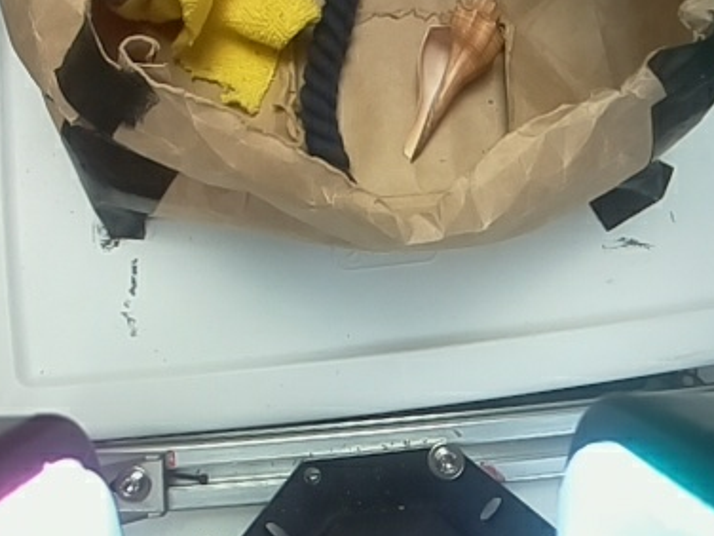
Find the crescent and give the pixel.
Crescent not visible
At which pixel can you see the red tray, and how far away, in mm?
No red tray visible
